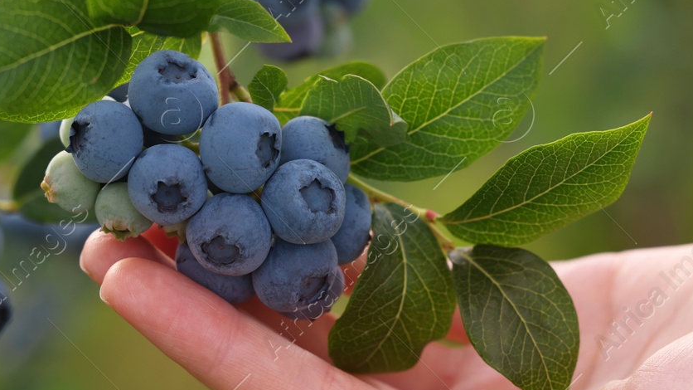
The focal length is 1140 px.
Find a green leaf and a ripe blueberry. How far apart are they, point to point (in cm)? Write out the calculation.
Green leaf: pixel (550, 187), depth ~ 22.4 cm
Ripe blueberry: pixel (240, 146), depth ~ 19.6 cm
Difference across the image ~ 5.9 cm
Depth difference = 22.4 - 19.6 = 2.8 cm
Distance = sqrt(difference across the image**2 + depth difference**2) = sqrt(5.9**2 + 2.8**2) = 6.5 cm
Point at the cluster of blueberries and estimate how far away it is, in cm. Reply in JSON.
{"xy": [216, 186], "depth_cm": 20.5}
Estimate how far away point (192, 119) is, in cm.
19.7
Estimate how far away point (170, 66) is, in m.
0.20
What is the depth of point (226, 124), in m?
0.20
